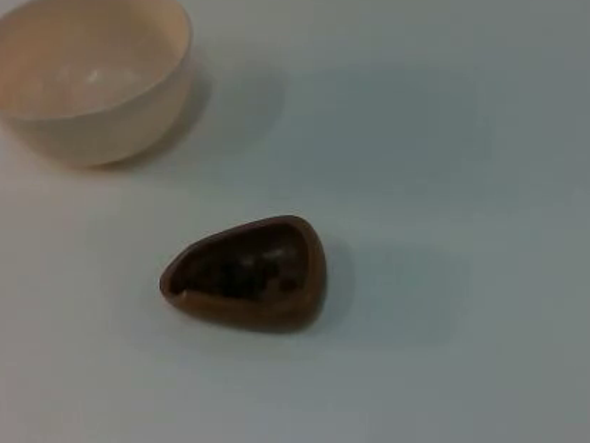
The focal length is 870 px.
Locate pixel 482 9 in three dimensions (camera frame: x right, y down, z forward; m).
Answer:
(0.145, -0.164, 0.677)

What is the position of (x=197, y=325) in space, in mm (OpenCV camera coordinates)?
(-55, 59, 497)

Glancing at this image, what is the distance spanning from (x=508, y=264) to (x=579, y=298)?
46 mm

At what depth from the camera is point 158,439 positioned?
0.448 meters

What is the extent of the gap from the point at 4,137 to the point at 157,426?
0.280 metres

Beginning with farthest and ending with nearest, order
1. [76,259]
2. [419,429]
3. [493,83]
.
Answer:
[493,83] > [76,259] > [419,429]

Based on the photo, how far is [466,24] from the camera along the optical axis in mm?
665

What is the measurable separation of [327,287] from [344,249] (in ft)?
0.101

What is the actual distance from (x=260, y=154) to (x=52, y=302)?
16.6 centimetres

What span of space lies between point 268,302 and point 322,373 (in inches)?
2.03

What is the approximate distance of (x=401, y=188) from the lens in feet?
1.810

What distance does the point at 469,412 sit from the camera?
0.432 meters

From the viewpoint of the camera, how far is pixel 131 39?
0.641 meters

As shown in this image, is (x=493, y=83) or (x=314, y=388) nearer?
(x=314, y=388)

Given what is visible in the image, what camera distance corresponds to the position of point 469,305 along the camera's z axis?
0.480m

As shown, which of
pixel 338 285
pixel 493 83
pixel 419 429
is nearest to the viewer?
pixel 419 429

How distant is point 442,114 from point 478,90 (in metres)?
0.036

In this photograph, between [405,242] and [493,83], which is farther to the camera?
[493,83]

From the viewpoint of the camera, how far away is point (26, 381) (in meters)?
0.486

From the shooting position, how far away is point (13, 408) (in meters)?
0.475

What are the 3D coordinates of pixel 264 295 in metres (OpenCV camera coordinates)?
(-0.017, 0.042, 0.492)

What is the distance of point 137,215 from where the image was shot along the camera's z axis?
1.855 ft

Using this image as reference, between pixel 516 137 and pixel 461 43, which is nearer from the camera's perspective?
pixel 516 137
